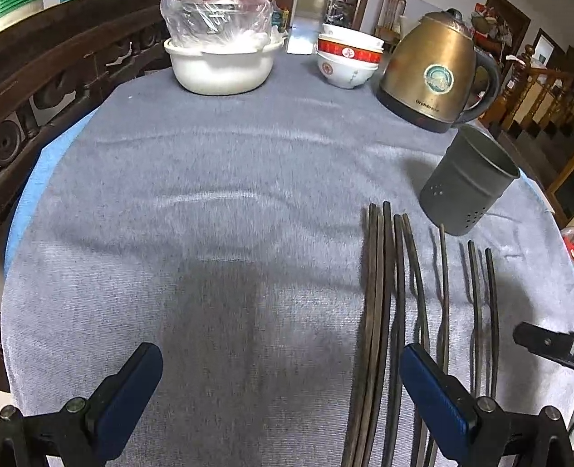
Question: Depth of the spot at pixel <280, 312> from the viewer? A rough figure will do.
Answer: 211 millimeters

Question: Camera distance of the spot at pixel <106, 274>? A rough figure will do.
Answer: 204 millimeters

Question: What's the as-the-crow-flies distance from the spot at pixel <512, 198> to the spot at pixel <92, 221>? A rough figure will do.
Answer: 650 millimeters

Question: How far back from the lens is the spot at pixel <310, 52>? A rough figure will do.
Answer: 626 millimeters

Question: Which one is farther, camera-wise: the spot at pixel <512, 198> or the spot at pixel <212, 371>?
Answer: the spot at pixel <512, 198>

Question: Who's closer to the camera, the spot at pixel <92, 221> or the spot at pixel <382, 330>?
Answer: the spot at pixel <382, 330>

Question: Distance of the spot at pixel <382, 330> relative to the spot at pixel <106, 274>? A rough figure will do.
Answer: 236 millimeters

